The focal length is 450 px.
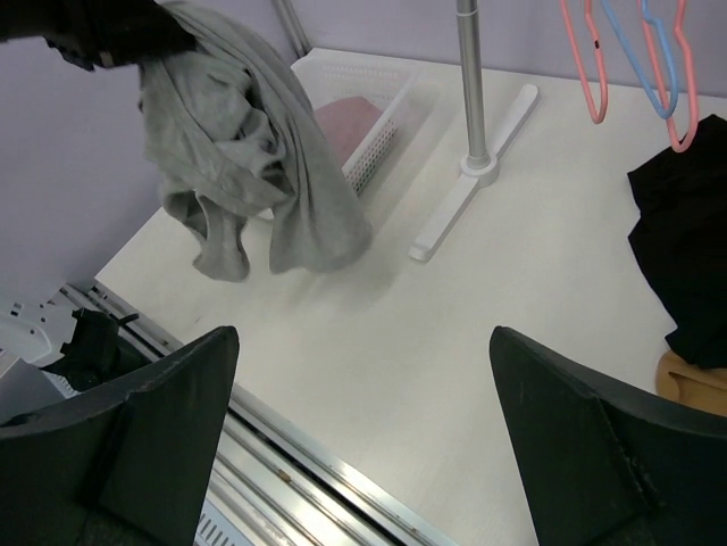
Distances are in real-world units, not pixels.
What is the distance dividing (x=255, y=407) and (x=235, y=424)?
33mm

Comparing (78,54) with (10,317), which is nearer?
(78,54)

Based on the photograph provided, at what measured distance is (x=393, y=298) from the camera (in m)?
0.614

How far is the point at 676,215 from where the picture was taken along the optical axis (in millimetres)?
540

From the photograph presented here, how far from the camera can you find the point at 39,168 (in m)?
0.732

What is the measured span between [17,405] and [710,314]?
964 mm

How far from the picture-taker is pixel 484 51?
803 millimetres

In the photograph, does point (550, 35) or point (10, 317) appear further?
point (550, 35)

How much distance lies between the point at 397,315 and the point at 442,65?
21.57 inches

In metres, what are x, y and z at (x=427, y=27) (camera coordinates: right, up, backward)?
(0.112, 0.470, -0.830)

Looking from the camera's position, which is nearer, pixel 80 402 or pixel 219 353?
pixel 80 402

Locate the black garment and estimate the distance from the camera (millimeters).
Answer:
[686, 250], 511 millimeters

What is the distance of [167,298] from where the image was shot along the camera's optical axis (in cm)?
73.9

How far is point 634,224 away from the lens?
1.872ft

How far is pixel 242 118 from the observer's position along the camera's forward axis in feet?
1.256

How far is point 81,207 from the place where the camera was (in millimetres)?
806

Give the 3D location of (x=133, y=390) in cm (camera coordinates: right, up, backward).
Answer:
(-4.7, -2.3, -8.9)

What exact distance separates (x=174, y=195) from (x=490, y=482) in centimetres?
42.8
